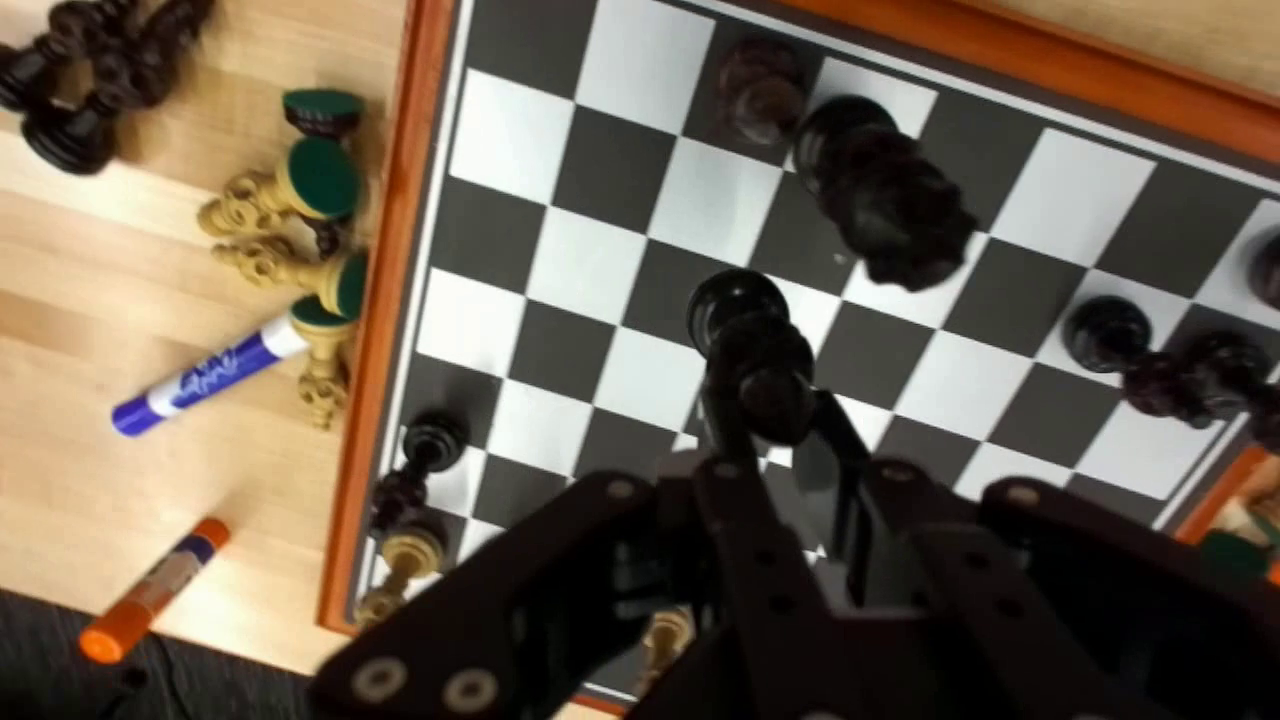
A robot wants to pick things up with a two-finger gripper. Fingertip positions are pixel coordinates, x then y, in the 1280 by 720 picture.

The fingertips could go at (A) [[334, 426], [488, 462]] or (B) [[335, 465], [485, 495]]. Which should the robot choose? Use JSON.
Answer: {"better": "B", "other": "misses"}

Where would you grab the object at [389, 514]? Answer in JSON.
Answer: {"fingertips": [[362, 456], [451, 510]]}

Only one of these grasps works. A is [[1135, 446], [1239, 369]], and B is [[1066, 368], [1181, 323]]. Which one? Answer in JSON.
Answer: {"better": "B", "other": "slips"}

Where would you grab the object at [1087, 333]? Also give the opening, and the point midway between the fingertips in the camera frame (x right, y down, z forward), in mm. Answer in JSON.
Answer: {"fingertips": [[1081, 402], [1182, 319]], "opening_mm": 42, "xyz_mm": [173, 1, 260]}

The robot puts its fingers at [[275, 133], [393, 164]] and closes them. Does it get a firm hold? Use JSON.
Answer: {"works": true}

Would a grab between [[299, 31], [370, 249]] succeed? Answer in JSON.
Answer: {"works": true}

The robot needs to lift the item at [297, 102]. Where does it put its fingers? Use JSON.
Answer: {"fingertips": [[280, 147], [389, 148]]}

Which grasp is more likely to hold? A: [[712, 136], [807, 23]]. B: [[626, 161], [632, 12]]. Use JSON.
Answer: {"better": "A", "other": "misses"}

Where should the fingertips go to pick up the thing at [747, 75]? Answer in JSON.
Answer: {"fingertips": [[705, 134], [830, 43]]}

